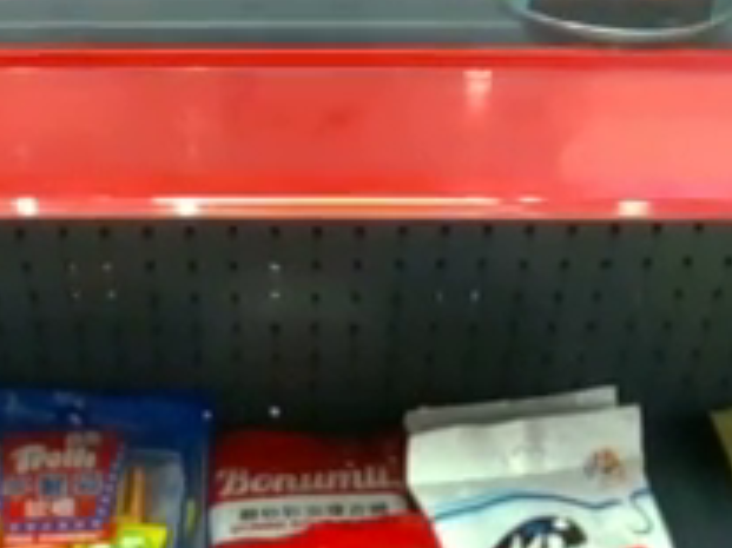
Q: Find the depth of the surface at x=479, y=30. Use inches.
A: 11.0 inches.
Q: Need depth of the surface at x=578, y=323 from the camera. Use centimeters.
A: Somewhere near 71.4 centimeters.
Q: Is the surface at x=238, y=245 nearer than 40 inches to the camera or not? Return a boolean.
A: true
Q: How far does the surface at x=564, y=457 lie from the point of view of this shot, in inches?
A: It's roughly 25.9 inches from the lens.
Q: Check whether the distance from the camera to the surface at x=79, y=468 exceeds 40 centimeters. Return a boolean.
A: true
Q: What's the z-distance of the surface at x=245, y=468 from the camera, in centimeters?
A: Maybe 68.9 centimeters.
